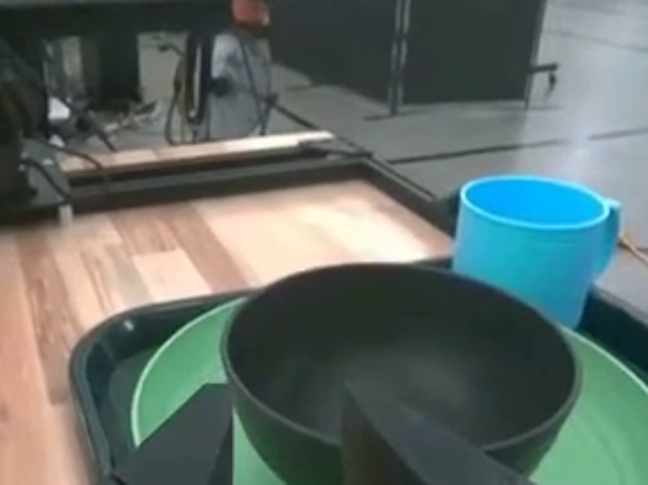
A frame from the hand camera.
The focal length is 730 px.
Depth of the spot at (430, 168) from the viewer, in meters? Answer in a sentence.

The camera depth at the spot at (430, 168) is 3.53 m.

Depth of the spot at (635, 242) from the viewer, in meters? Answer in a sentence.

The camera depth at the spot at (635, 242) is 2.92 m.

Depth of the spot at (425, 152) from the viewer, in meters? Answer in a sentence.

The camera depth at the spot at (425, 152) is 3.76 m.

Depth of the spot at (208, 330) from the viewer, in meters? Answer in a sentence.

The camera depth at the spot at (208, 330) is 0.42 m.

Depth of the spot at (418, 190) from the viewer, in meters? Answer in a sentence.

The camera depth at the spot at (418, 190) is 0.72 m.

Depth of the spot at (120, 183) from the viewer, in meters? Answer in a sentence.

The camera depth at the spot at (120, 183) is 0.70 m.

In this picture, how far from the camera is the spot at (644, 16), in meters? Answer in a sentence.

The camera is separated from the spot at (644, 16) by 6.09 m.

